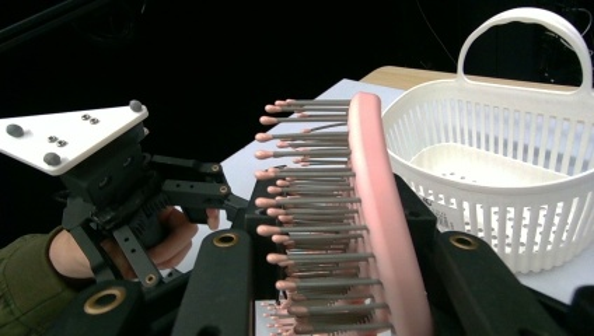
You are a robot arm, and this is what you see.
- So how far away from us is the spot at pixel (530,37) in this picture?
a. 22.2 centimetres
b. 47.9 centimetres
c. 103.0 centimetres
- c
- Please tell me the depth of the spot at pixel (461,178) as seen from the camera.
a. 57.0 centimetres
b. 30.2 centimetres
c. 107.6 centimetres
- b
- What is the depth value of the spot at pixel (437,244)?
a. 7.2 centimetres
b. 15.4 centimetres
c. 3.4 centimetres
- a
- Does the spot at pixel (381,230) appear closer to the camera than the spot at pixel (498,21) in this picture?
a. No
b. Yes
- b
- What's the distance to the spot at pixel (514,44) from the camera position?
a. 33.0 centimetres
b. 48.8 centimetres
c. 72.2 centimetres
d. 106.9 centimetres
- d
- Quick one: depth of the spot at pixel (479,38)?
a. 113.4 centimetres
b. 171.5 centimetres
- a
